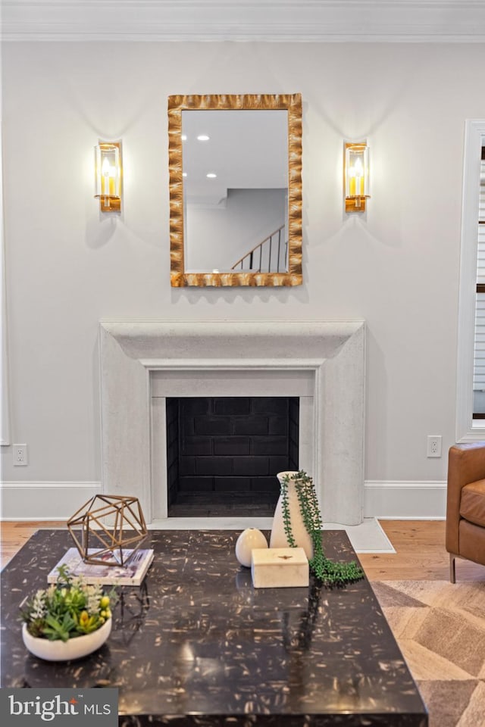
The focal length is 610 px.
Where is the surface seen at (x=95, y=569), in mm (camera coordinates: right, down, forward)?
(-443, 620, 1817)

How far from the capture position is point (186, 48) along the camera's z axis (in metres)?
3.28

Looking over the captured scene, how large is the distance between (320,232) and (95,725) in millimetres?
2709

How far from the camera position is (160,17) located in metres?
3.21

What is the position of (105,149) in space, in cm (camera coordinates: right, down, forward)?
(-74, -116, 328)

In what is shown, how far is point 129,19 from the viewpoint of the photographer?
3223 millimetres

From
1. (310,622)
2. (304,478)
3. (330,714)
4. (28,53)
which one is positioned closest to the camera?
(330,714)

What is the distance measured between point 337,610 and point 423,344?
2.12 m

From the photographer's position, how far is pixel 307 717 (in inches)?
47.8

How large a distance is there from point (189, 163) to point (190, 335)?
95 cm

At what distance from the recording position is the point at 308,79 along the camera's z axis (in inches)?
130

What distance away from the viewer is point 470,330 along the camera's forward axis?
3428mm

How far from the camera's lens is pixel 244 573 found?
6.07ft

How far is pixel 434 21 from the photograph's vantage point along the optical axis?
3234 mm

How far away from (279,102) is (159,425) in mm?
1901

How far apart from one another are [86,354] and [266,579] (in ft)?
6.74

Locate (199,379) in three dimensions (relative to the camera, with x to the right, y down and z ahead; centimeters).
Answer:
(-24, 9, 345)

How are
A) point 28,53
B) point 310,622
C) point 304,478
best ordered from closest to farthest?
point 310,622 < point 304,478 < point 28,53

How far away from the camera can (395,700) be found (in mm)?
1257

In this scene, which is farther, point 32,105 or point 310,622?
point 32,105

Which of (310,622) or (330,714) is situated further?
(310,622)

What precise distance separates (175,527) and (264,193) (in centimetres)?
191
